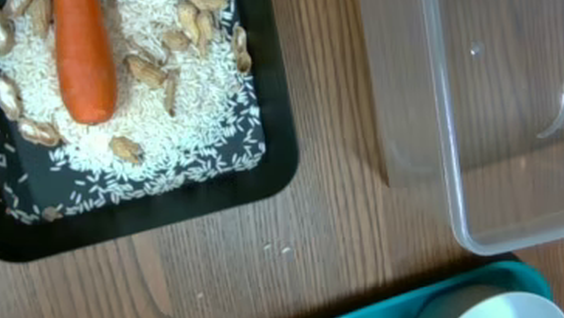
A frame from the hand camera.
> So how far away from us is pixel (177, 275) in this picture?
33.0 centimetres
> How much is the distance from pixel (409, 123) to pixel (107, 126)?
17.8 centimetres
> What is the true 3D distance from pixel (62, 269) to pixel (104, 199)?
5.3 centimetres
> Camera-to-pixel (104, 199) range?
30.5 centimetres
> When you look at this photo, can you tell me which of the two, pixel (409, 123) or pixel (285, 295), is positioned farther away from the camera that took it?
pixel (285, 295)
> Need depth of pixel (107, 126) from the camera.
29.2 centimetres
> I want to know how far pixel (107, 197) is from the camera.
30.5 centimetres
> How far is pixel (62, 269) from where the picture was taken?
30.8 centimetres
